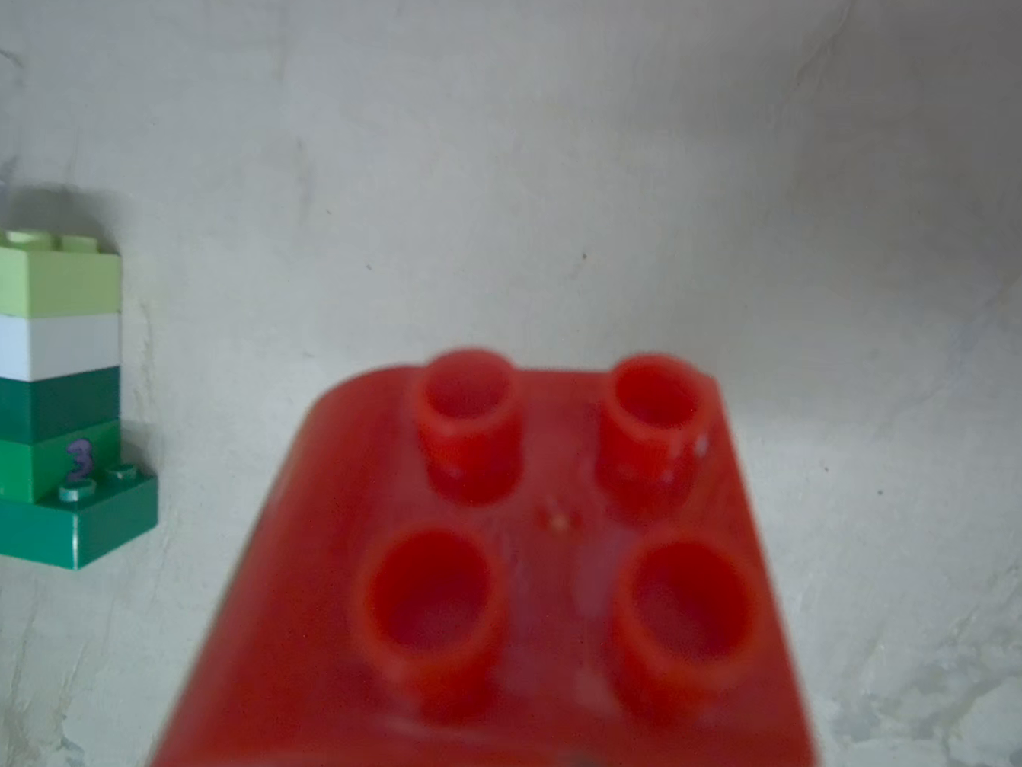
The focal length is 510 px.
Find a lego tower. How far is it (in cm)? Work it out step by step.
Location: (33, 491)
Endpoints: (13, 231), (35, 560)
Apparent size = √((35 - 13)² + (560 - 231)²) = 330 px
Actual size ≈ 9.8 cm
Distance from the camera = focal length · actual size / apparent size = 510 · 9.8 / 330 = 15.1 cm
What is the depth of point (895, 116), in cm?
15.8
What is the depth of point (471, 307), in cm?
17.6
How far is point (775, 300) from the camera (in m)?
0.167
